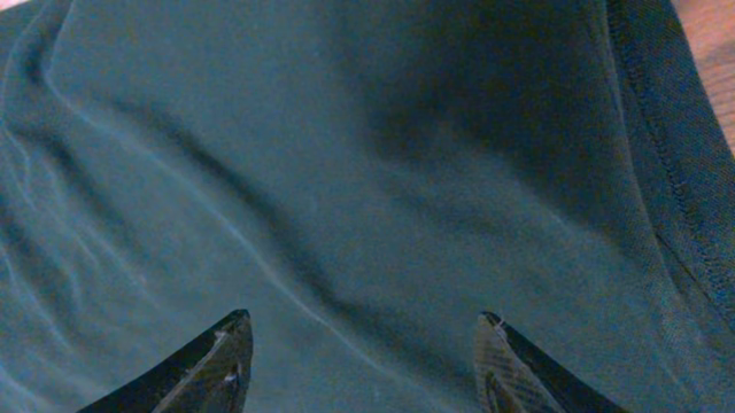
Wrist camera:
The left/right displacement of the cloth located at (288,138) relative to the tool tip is 1.5in to the left.
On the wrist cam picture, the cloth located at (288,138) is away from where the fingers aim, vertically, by 1.0in up.
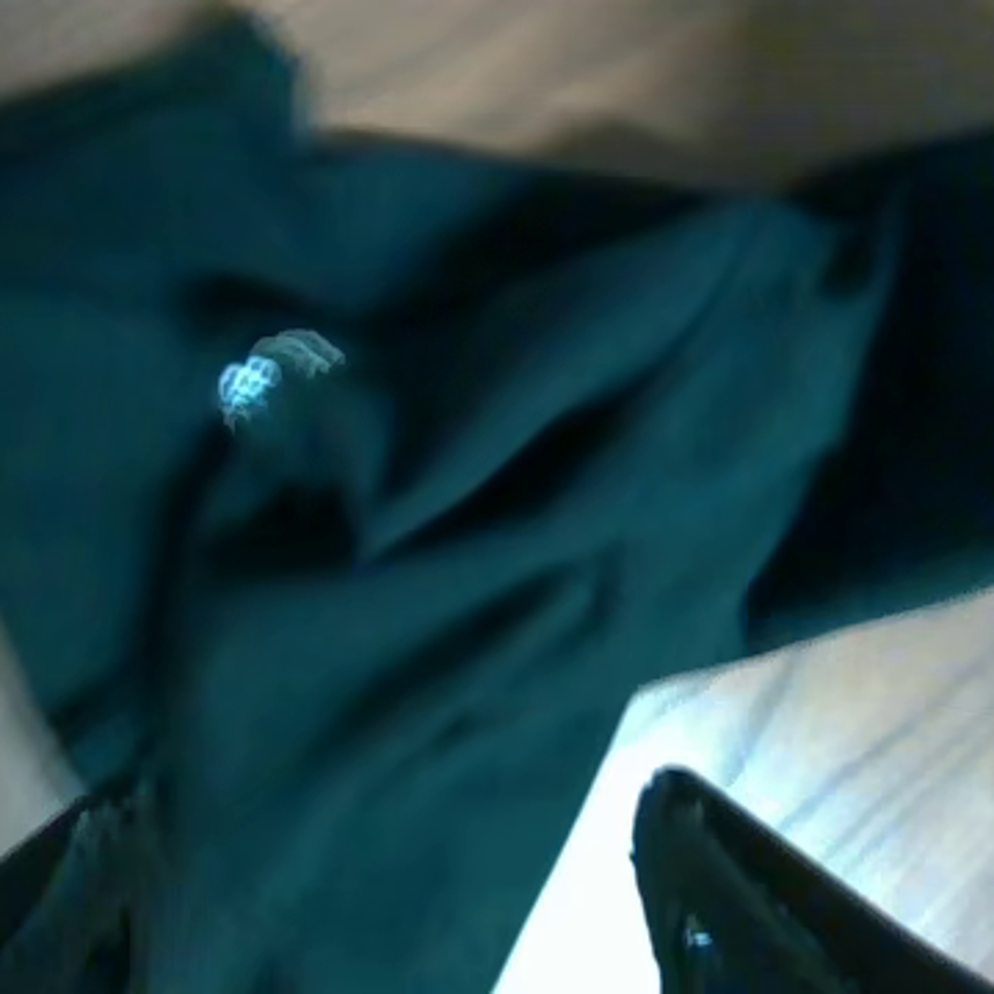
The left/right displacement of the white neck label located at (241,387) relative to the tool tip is 1.7in to the left.
